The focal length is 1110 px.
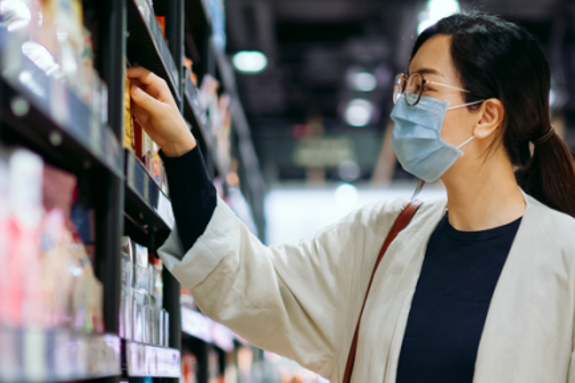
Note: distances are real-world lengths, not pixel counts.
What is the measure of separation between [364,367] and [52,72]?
39.5 inches

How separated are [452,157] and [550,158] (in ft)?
0.87

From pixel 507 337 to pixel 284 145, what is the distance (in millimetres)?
9219

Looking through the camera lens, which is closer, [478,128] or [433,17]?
[478,128]

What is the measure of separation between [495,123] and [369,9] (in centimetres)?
739

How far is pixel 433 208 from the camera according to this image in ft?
8.14

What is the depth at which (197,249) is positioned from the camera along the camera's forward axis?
225 centimetres

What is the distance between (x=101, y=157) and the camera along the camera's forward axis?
1.71 metres

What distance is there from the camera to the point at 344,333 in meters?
2.46

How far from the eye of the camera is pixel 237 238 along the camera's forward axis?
2.30 meters

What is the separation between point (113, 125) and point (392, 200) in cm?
93

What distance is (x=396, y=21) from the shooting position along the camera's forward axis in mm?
9389

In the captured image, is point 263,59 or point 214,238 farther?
point 263,59

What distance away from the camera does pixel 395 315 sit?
225cm

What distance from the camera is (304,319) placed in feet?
8.02

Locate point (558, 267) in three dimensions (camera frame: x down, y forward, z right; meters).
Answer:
(0.15, 2.20, 0.52)

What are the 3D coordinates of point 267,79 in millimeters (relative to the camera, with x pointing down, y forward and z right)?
(-1153, 11445, -209)

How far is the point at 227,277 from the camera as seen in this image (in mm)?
2296

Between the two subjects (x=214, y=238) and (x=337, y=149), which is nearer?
(x=214, y=238)

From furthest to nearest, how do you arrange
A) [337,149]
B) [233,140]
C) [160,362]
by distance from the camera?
[337,149] → [233,140] → [160,362]

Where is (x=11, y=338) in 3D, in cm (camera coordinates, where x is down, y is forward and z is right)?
(16, 119, -30)

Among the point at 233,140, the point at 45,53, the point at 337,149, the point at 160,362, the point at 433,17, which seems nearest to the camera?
the point at 45,53

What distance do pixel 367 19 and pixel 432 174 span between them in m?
7.72
